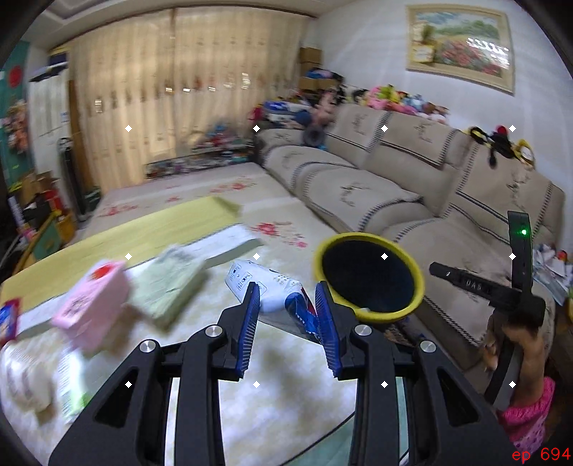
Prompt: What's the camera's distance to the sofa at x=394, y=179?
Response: approximately 1.479m

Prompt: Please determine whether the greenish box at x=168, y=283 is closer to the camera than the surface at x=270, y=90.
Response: yes

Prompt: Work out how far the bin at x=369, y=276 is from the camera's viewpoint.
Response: approximately 0.537m

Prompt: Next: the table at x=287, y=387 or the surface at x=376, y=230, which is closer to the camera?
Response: the table at x=287, y=387

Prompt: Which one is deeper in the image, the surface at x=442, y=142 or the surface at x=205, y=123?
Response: the surface at x=205, y=123

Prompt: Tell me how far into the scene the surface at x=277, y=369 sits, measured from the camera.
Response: approximately 0.216m

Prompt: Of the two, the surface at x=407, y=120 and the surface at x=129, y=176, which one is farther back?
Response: the surface at x=129, y=176

